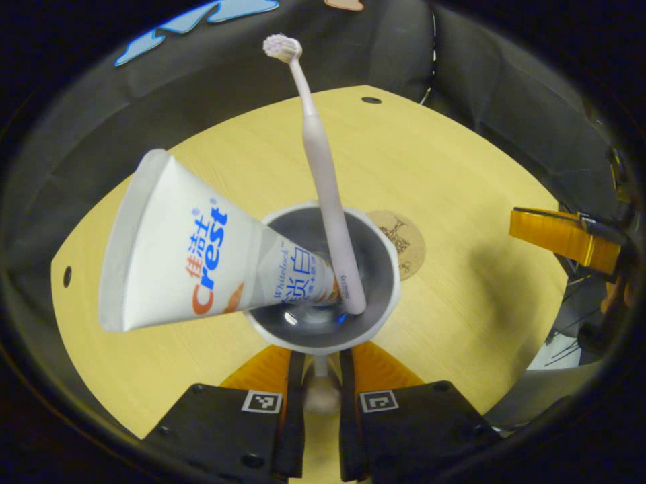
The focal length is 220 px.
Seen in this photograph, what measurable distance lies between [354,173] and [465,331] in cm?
27.0

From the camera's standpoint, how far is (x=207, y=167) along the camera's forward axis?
30.8 cm

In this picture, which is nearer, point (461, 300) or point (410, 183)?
point (461, 300)

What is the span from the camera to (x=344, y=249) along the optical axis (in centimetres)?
11.2

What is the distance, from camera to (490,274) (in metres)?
0.207

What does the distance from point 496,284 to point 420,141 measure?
0.983ft

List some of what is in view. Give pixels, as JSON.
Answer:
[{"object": "white toothpaste tube", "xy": [187, 255]}, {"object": "round wooden coaster", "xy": [408, 243]}, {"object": "white cup", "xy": [385, 296]}, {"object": "pale pink toothbrush", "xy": [321, 174]}]

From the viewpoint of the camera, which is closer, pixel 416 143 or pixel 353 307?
pixel 353 307

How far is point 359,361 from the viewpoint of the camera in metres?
0.095

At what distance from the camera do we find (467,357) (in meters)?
0.164

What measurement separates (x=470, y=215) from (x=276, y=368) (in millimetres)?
303

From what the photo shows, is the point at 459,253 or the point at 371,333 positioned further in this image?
the point at 459,253

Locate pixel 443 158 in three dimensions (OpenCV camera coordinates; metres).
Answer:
(0.209, -0.166, 0.301)

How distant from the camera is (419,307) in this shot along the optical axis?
19.6 centimetres

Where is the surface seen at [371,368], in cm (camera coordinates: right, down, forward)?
(2.5, 7.2, 8.8)

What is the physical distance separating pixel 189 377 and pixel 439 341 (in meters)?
0.283

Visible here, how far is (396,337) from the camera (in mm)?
183

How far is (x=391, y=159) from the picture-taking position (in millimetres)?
295
